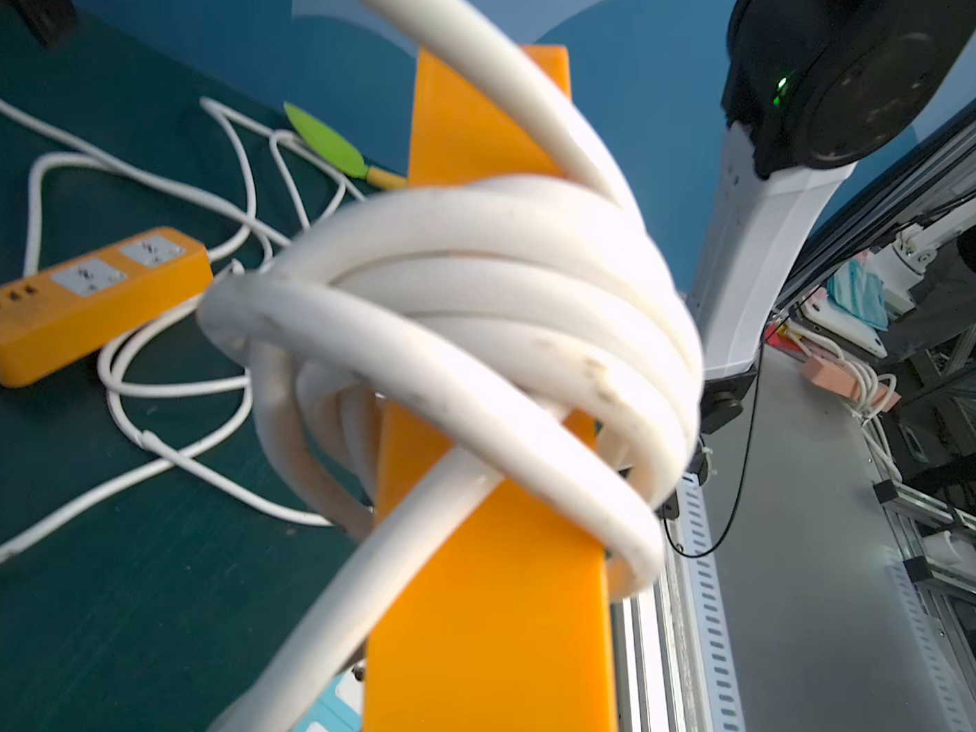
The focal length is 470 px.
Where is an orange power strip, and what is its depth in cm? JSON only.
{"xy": [22, 328], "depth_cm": 27.0}
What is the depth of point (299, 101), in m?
0.536
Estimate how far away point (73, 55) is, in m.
0.428
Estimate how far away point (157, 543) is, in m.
0.290
